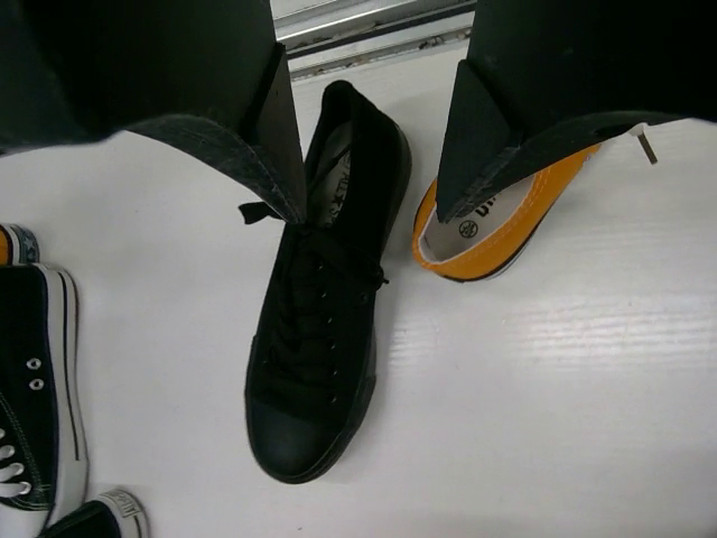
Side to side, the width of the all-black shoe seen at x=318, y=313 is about 6.5 centimetres.
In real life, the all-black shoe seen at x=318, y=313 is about 24.0 centimetres long.
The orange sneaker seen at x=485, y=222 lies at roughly 26.2 centimetres from the camera.
